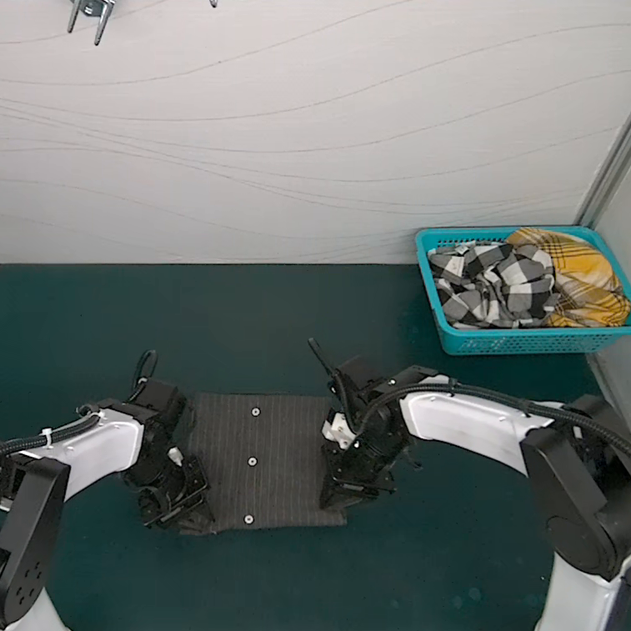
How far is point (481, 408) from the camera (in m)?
0.610
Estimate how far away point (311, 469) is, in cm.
92.8
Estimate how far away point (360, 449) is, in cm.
80.9
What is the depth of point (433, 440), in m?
0.677
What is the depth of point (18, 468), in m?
0.520
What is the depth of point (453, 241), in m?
1.181
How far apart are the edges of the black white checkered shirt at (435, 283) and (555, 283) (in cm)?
19.9
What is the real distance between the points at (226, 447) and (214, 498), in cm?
8.1
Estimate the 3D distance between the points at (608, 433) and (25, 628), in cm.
54.3
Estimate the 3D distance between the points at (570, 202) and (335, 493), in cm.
76.5
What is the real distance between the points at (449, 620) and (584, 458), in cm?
39.1
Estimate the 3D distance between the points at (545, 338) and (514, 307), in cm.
7.4
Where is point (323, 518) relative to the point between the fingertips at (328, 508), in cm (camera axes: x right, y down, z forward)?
-1.0, 0.7, -2.8
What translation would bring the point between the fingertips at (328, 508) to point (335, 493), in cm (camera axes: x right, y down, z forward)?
0.0, -4.4, -8.2
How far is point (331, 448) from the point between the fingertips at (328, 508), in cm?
11.0
